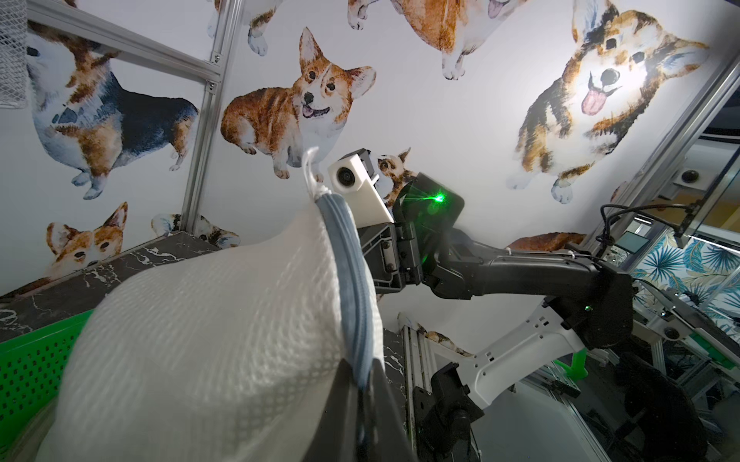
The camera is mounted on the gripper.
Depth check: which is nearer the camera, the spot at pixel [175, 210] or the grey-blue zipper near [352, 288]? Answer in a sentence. The closer one is the grey-blue zipper near [352, 288].
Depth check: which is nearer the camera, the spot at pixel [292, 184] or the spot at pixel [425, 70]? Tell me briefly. the spot at pixel [425, 70]
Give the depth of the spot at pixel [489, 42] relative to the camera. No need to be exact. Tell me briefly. Depth: 576 mm.
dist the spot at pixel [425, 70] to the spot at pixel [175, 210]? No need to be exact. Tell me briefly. approx 756 mm
